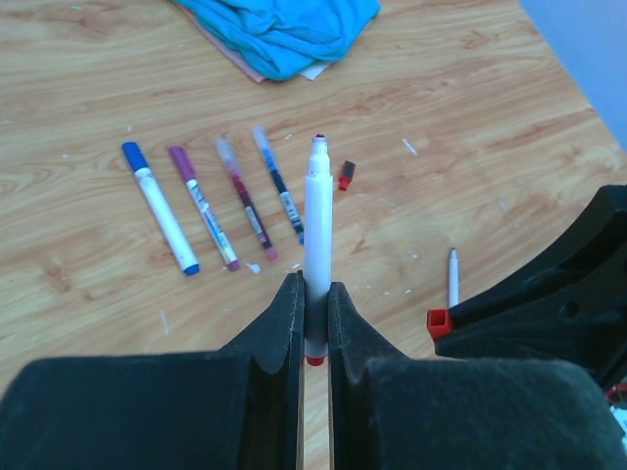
**Question:** How far is the spot at pixel (x=360, y=130) beyond the spot at pixel (x=248, y=289) as seen from the camera in m? Use a full sentence.
**Answer:** Subtracting the depth of the spot at pixel (x=248, y=289) from that of the spot at pixel (x=360, y=130) gives 0.103 m.

**Question:** Tell me the distance between the camera and the spot at pixel (x=13, y=124). Report lengths in m. Use a full sentence.
**Answer:** The spot at pixel (x=13, y=124) lies at roughly 0.354 m from the camera.

**Question:** Need depth of the spot at pixel (x=451, y=276) from the camera. Report lengths in m. Use a full sentence.
**Answer:** The photo places the spot at pixel (x=451, y=276) at a depth of 0.427 m.

**Question:** How far does the camera sit from the spot at pixel (x=15, y=202) in m? Use a full sentence.
**Answer:** From the viewpoint of this photo, the spot at pixel (x=15, y=202) is 0.333 m away.

**Question:** how about the spot at pixel (x=244, y=365), is it farther than 0.06 m from the camera
**Answer:** no

**Question:** So how far is the spot at pixel (x=360, y=130) from the spot at pixel (x=13, y=124) in m? Reply in plain English.
**Answer:** Straight-line distance, the spot at pixel (x=360, y=130) to the spot at pixel (x=13, y=124): 0.356 m.

**Question:** What depth would a depth sensor at the camera report for the spot at pixel (x=325, y=343) in m? Use a full sentence.
**Answer:** The range from the camera to the spot at pixel (x=325, y=343) is 0.085 m.

